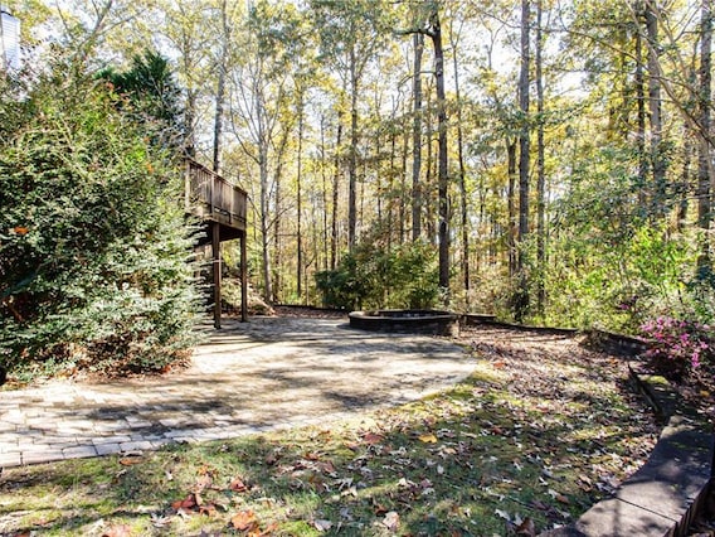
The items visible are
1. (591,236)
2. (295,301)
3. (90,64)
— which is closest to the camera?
(90,64)

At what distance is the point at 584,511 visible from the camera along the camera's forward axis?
7.90 feet

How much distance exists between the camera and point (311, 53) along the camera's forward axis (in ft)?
49.5

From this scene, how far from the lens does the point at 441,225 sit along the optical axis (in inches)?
455

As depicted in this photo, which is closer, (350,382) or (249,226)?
(350,382)

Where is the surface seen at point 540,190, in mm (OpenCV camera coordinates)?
(7177, -3039, 15751)

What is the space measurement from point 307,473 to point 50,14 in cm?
1956

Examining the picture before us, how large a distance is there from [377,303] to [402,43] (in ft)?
37.2

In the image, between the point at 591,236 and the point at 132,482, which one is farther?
the point at 591,236

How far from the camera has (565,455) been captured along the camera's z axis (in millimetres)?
3096

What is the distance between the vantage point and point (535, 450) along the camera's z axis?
315 centimetres

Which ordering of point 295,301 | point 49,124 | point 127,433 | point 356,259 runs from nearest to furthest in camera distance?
point 127,433 → point 49,124 → point 356,259 → point 295,301

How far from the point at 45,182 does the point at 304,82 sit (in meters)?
14.0

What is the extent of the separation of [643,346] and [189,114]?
14.1 metres

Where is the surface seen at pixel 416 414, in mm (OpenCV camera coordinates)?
(550, 1371, 3771)

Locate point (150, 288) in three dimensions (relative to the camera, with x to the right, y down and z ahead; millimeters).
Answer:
(-2660, 250, 5087)

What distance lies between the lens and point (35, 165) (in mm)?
4047

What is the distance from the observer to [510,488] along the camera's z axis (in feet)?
8.41

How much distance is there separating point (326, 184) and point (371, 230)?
35.1 ft

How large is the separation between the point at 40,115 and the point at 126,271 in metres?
1.80

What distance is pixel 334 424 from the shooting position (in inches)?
134

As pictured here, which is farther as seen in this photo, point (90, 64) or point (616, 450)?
point (90, 64)

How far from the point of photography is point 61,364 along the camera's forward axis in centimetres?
415
